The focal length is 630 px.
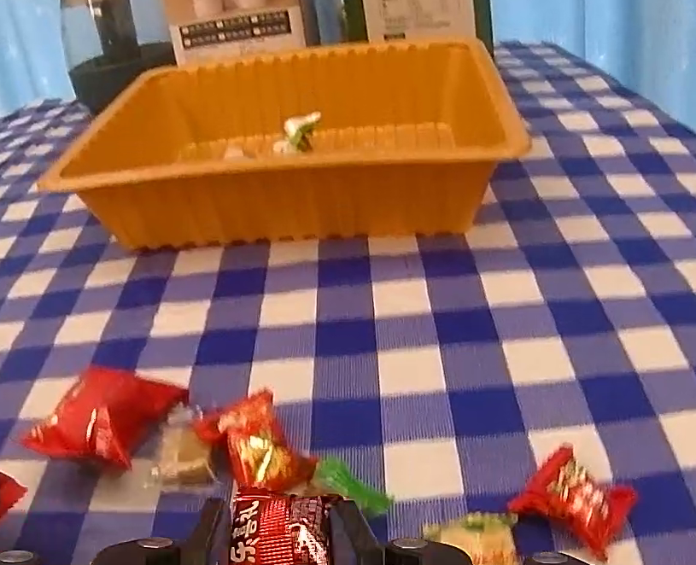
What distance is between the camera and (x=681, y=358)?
25.7 centimetres

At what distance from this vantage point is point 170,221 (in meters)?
0.361

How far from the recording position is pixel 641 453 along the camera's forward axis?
216 mm

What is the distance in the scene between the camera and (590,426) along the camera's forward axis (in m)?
0.231

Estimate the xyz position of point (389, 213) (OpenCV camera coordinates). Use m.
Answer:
(0.023, -0.038, 0.352)

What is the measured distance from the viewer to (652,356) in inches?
10.24

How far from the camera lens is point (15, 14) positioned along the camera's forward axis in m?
0.932

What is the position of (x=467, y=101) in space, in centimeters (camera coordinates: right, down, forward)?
(8.5, -12.8, 43.3)

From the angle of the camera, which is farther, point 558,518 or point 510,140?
point 510,140

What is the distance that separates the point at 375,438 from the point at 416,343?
0.196ft

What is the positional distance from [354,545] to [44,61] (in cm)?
111.5

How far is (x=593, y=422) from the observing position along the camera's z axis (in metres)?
0.232

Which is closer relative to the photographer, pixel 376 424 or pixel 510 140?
pixel 376 424

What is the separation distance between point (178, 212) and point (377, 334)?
0.142 metres

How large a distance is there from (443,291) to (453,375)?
0.062 m

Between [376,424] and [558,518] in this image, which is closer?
[558,518]

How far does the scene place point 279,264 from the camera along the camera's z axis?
0.352 m
